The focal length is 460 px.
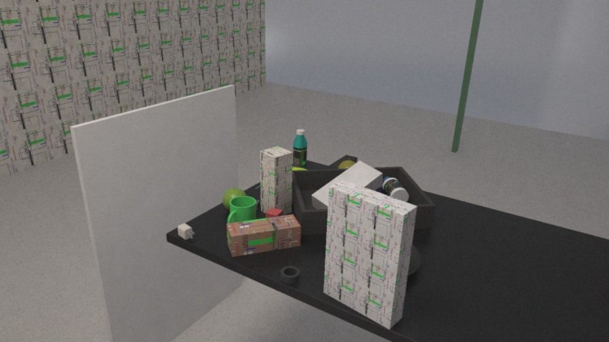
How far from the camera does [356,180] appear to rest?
1.440m

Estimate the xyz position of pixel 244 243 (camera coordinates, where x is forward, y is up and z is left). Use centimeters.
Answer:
(120.3, -19.3, 15.9)

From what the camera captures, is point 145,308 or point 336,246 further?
point 145,308

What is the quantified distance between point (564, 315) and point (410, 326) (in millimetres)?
362

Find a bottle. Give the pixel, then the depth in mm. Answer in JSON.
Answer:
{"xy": [394, 188], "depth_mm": 1478}

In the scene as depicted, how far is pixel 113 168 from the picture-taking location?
152.9cm

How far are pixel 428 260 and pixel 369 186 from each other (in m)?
0.318

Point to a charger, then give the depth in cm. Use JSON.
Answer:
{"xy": [185, 231], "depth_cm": 126.6}

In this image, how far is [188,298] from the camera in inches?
79.68

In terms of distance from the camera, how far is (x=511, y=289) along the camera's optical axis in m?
1.111

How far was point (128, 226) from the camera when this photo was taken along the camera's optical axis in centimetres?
164.0

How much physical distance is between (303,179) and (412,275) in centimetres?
55.0

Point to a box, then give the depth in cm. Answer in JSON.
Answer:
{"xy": [368, 251], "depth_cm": 94.8}

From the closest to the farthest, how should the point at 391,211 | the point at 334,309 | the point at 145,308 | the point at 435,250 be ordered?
1. the point at 391,211
2. the point at 334,309
3. the point at 435,250
4. the point at 145,308

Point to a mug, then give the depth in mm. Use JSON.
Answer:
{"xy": [242, 212], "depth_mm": 1292}

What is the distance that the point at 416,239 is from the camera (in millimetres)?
1310

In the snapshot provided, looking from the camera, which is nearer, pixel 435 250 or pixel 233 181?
pixel 435 250

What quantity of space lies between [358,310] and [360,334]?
1132 mm

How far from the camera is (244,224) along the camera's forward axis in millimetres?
1241

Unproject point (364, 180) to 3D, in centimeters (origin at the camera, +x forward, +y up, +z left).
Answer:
(143.6, -3.1, -18.9)

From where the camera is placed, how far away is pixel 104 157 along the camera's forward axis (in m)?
1.489
